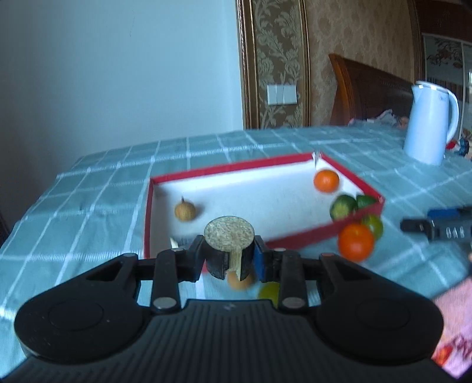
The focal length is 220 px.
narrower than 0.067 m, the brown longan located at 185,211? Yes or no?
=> yes
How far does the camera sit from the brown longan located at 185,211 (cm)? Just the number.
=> 28.2
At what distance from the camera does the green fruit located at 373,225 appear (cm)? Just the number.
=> 21.8
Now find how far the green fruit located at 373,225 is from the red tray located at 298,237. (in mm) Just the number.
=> 99
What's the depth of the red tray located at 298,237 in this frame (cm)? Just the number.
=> 22.0
